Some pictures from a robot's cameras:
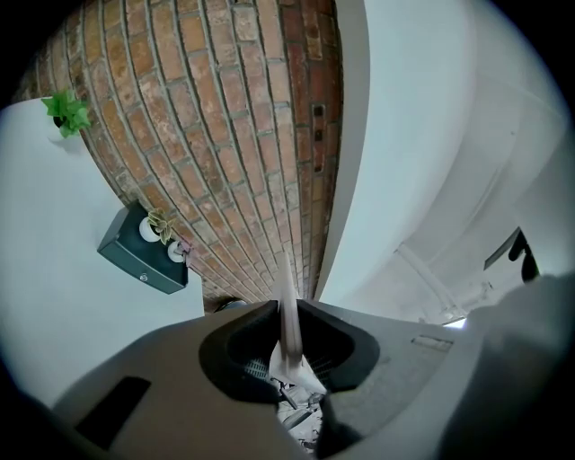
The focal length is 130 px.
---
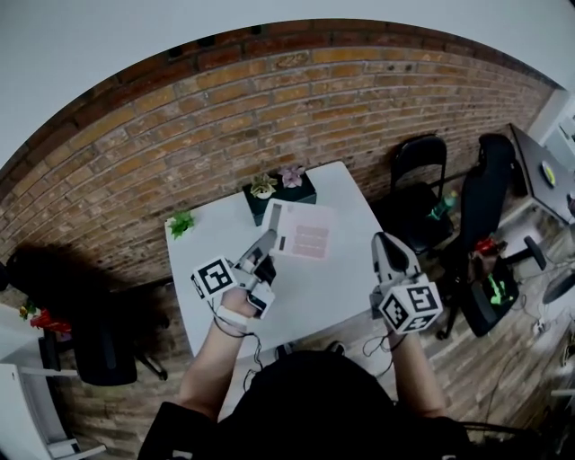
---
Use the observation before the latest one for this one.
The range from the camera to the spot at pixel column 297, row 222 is 633mm.
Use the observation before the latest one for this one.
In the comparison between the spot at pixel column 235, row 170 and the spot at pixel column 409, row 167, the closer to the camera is the spot at pixel column 235, row 170.
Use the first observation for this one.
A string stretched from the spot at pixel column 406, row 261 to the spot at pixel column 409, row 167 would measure 1786mm.
